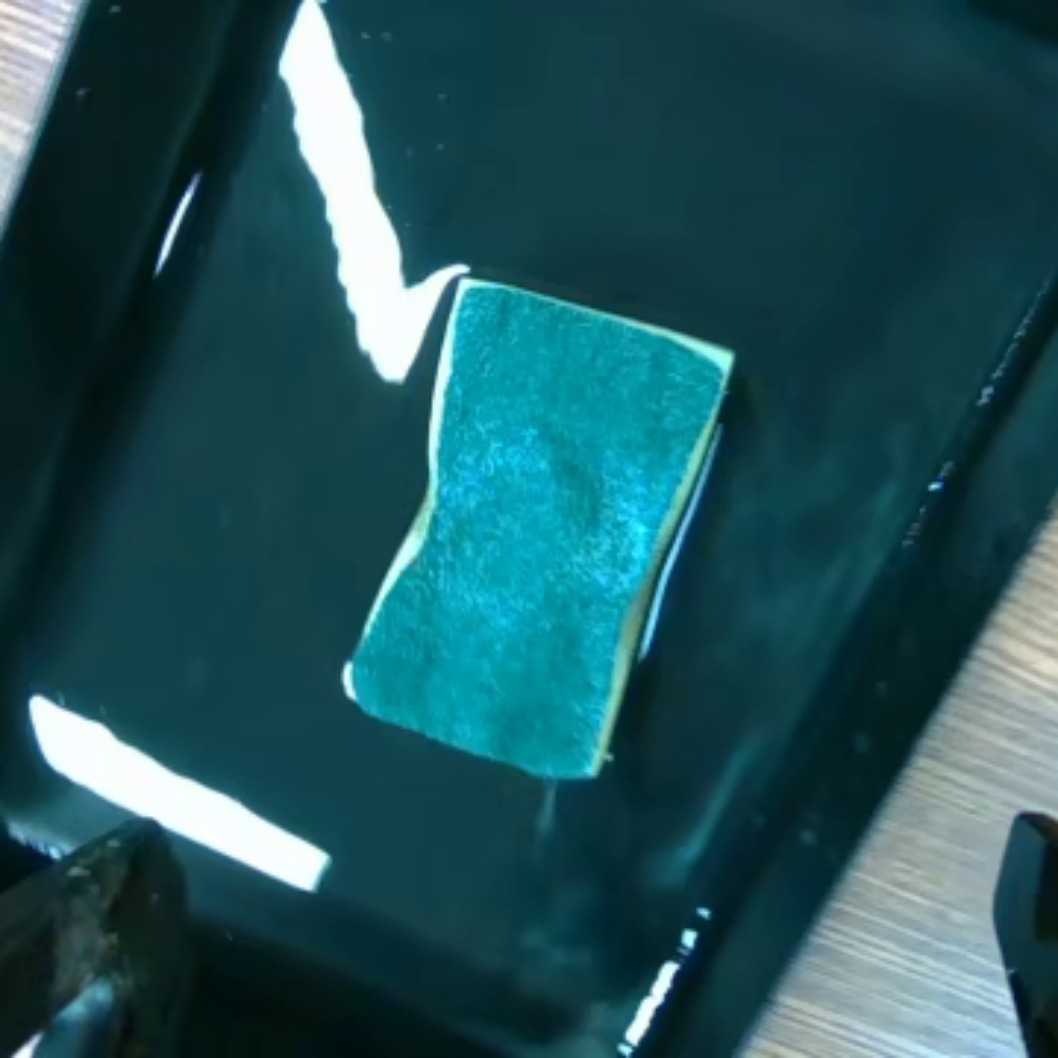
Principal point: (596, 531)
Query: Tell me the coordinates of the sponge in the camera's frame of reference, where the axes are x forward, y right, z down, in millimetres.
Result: (174, -3, -26)
